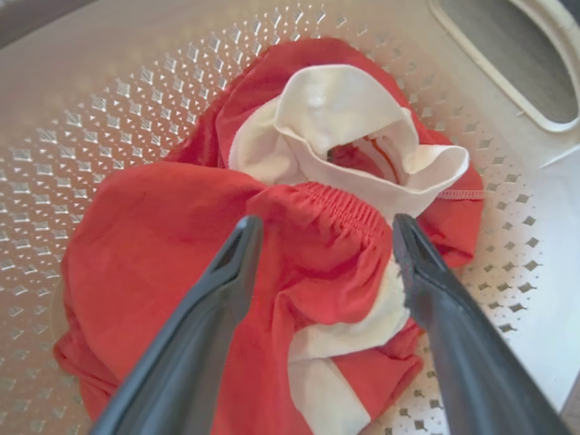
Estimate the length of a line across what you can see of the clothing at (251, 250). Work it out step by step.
True size: about 18.2 cm
Edge pixels: (172, 152), (383, 412)
Size in the image = sqrt((383 - 172)^2 + (412 - 152)^2) = 335 px
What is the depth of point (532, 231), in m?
0.18
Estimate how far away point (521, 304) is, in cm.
16.0
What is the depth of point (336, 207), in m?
0.13
